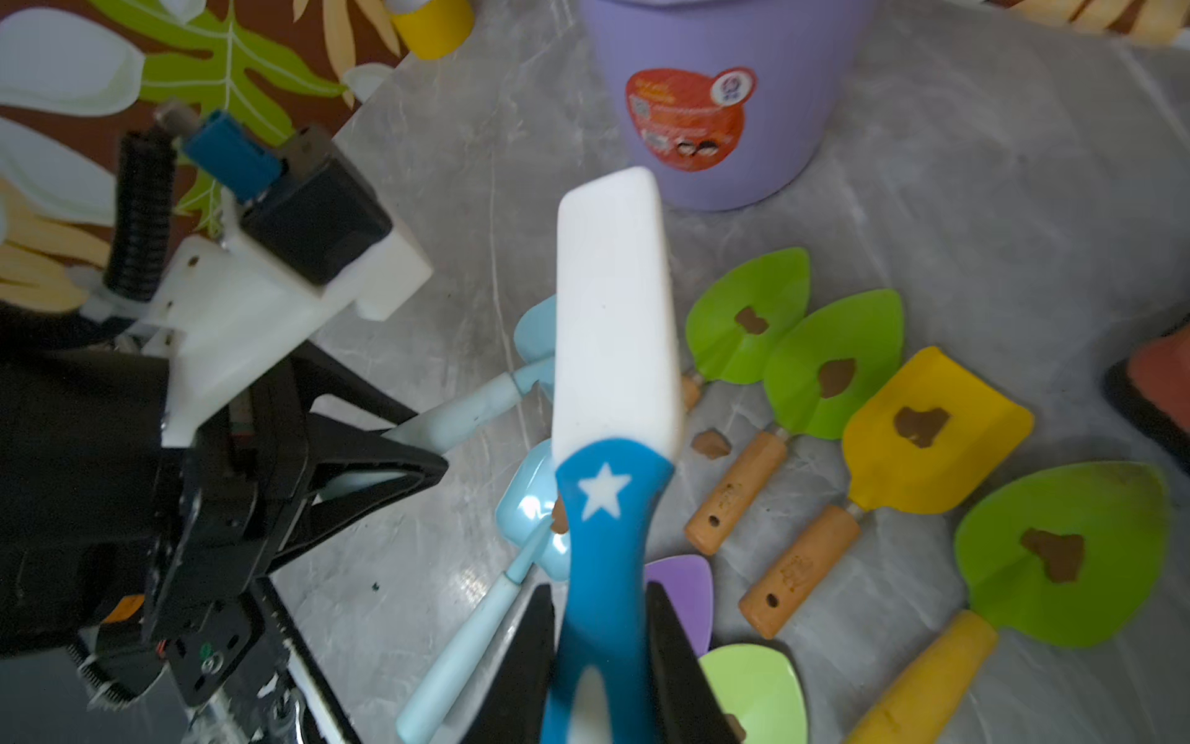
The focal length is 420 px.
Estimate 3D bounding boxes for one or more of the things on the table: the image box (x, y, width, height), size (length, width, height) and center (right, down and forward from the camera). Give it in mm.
- yellow toy shovel: [739, 347, 294, 292], [187, 65, 34], [159, 69, 244] mm
- green toy shovel: [685, 290, 219, 265], [193, 61, 35], [123, 21, 269] mm

